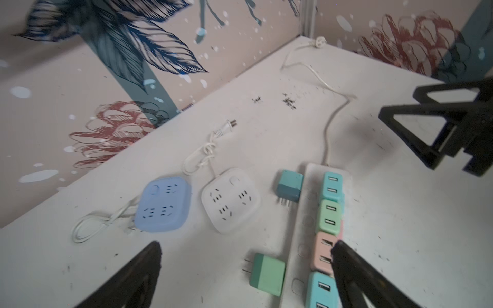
What would the camera-frame (x right, y down, z forward) coordinates of the white power strip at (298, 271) be, in cm, if you shifted the origin to the gripper's fingertips? [7.5, 10.7, 14.8]
